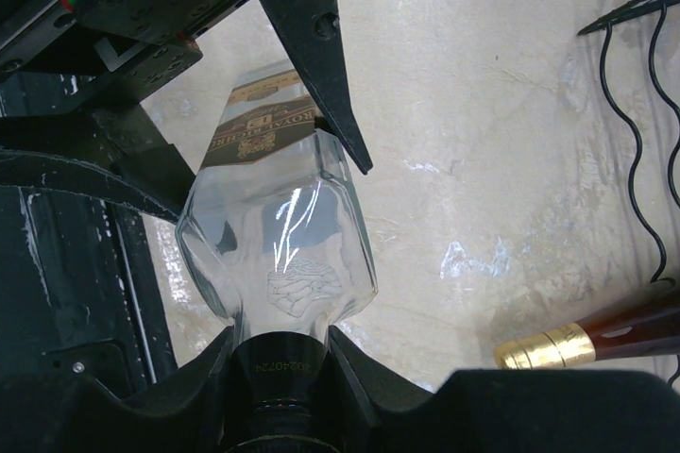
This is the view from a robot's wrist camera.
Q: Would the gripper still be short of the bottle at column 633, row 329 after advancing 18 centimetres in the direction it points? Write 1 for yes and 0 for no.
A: 0
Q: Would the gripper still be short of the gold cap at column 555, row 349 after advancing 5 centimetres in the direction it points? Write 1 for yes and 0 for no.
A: 1
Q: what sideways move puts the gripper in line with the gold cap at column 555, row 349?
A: 8.0 inches to the right to line up with the gold cap at column 555, row 349.
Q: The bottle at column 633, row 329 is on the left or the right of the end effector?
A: Going by the photo, right.
